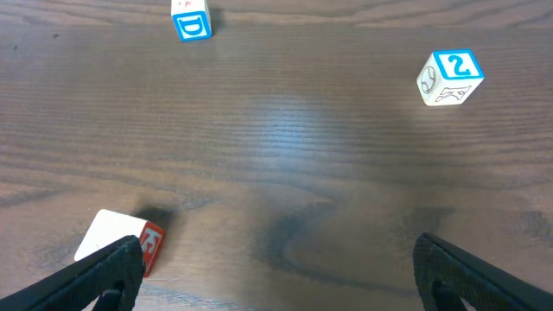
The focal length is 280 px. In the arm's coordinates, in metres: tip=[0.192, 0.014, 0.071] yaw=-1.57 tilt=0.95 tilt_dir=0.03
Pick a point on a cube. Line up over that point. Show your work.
Cube: at (450, 78)
Going straight down, the gripper lands at: (279, 281)
Error right in the image ≈ 0.124 m
Error up in the image ≈ 0.130 m
Image right, in the arm's axes = (cos(yaw), sin(yaw)) = (cos(-1.57), sin(-1.57)) = (0.001, -1.000)
Image up, in the arm's axes = (-sin(yaw), cos(yaw)) = (1.000, 0.001)
Move = error right × image right + error up × image up = 0.124 × (0.001, -1.000) + 0.130 × (1.000, 0.001) = (0.130, -0.124) m
Target = tip + move = (0.192, 0.014) + (0.130, -0.124) = (0.322, -0.110) m
Distance to move = √(0.130² + (-0.124)²) = 0.180 m
Lined up before the move (within 0.02 m)? 0.180 ≥ 0.02, so no
